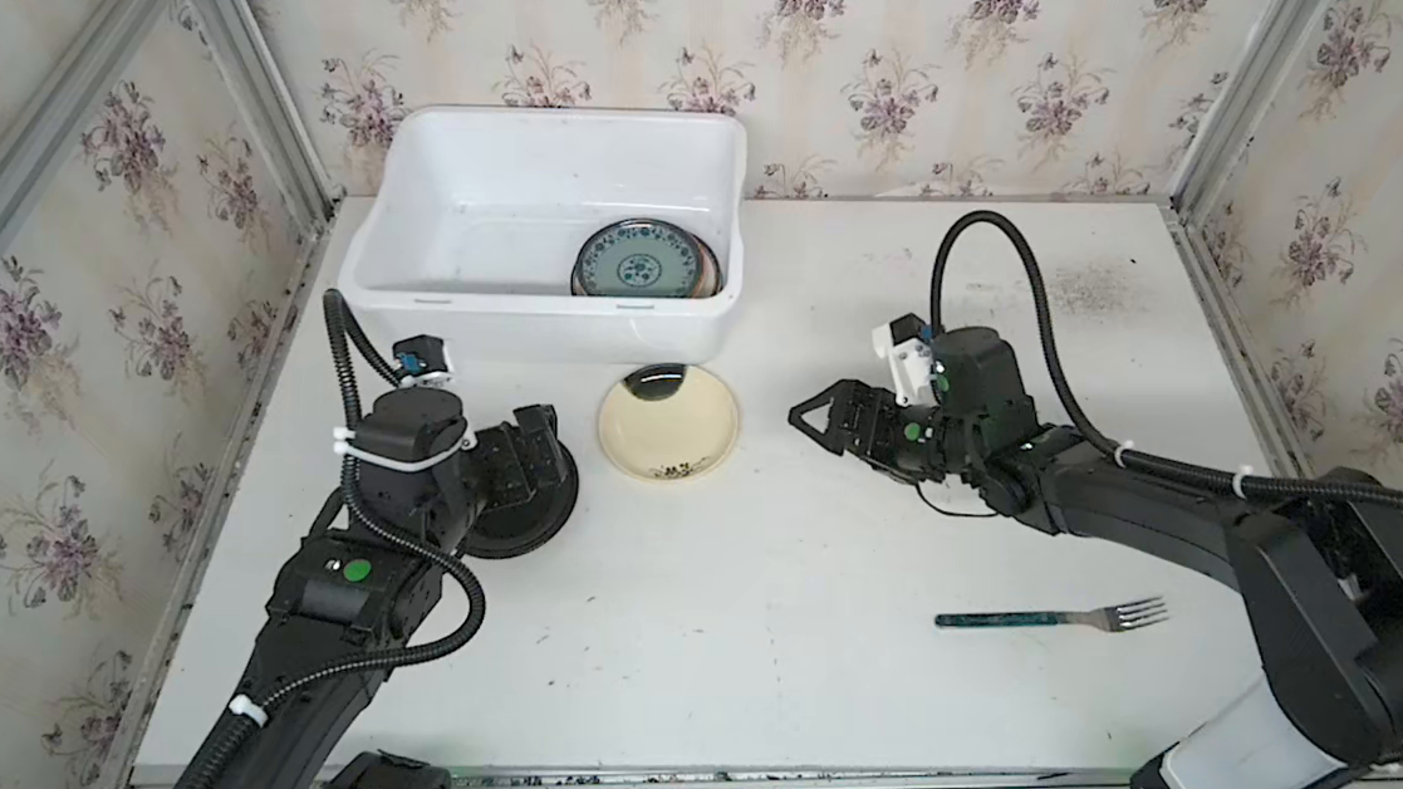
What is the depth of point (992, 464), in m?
0.71
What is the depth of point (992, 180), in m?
1.28
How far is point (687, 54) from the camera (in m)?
1.15
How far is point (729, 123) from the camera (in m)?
1.13
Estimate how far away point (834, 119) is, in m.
1.20
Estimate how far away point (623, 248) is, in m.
1.12
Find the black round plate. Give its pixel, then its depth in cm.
(539, 510), 93.4 cm
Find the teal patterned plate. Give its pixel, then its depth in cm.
(631, 256), 111.6 cm
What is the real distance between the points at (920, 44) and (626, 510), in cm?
66.2
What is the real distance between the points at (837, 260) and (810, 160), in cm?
15.5
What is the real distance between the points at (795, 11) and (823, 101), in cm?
13.2
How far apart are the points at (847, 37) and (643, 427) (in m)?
0.54
